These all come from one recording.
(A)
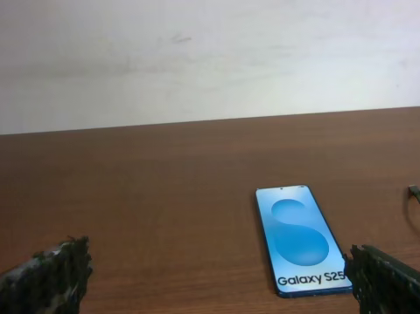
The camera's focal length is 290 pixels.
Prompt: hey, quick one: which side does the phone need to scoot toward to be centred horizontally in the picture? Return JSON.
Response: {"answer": "left"}

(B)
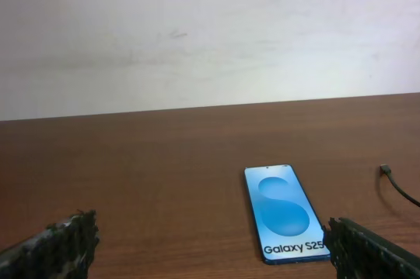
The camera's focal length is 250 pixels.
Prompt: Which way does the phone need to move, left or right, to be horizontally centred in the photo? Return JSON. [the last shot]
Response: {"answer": "left"}

